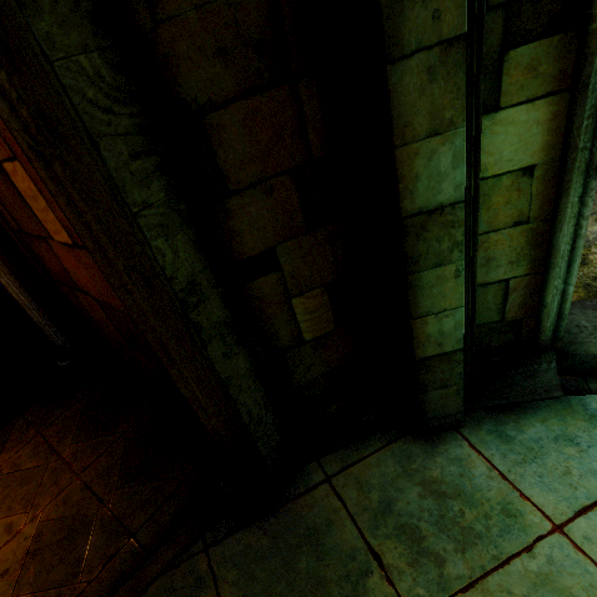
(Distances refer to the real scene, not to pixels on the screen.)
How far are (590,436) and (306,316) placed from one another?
231 centimetres

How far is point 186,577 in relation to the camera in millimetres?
2819

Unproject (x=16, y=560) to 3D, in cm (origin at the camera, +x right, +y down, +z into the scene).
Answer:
(-260, 241, 332)

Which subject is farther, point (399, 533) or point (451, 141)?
point (399, 533)

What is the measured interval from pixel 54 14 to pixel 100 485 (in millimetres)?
3862

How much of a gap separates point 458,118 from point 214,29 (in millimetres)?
1202

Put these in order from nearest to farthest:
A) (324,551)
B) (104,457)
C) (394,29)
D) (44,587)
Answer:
(394,29)
(324,551)
(44,587)
(104,457)

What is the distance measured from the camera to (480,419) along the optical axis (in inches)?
132

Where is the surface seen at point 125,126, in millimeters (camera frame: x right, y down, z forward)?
(-788, -763, 1847)

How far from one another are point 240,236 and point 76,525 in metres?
3.23

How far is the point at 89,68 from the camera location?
1696 mm

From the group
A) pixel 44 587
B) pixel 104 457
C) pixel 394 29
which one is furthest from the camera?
pixel 104 457

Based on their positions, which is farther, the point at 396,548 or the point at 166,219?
the point at 396,548

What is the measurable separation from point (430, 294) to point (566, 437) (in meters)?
1.72

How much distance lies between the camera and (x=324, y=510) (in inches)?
119

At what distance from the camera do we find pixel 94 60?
67.2 inches

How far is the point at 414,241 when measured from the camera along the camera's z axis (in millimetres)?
2319

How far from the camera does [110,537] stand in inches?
130

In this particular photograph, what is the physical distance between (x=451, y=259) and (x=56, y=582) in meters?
4.00

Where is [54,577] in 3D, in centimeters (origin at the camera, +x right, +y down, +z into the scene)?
(-211, 241, 311)

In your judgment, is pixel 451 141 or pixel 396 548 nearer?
pixel 451 141

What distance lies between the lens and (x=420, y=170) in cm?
210

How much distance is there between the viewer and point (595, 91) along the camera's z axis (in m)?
2.32
